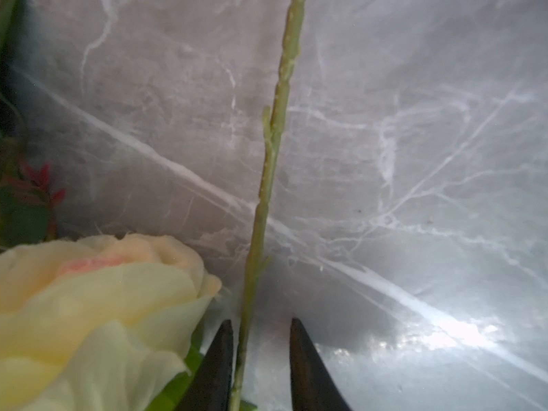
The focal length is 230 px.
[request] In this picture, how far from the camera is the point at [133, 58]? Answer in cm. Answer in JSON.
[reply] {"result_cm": 9.5}
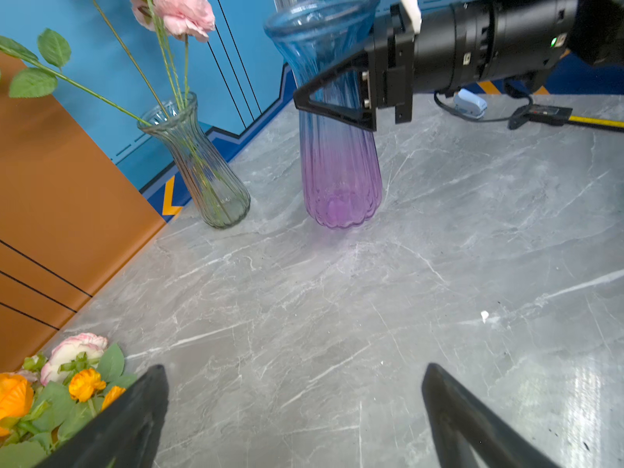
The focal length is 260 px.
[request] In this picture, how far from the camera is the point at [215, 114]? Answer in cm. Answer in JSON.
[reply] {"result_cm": 64.9}
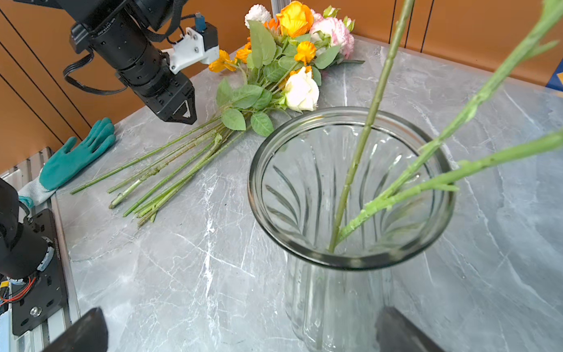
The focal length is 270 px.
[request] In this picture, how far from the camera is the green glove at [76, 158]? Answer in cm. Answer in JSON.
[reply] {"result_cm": 51.3}
